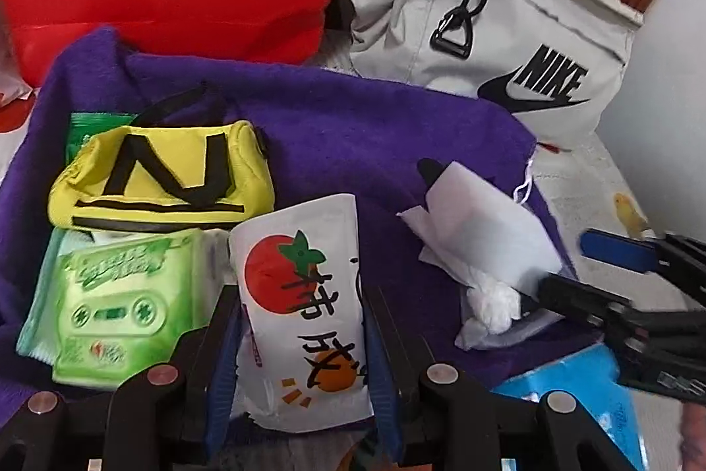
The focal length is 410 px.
In top-left-origin pixel coordinates, is the y of the green wipes pack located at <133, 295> minus the y of the yellow pouch negative or positive? -> positive
Slicing the image top to bottom at a point between the yellow pouch and the white snack packet located at <301, 357>, would the white snack packet located at <301, 357> be in the left or right half? -> right
If a scanner moves across this frame left to right, which of the yellow pouch or the white snack packet located at <301, 357> gets scanned earlier? -> the yellow pouch
Does the green wipes pack miss out on being the more distant of it and the yellow pouch from the lens? -> yes
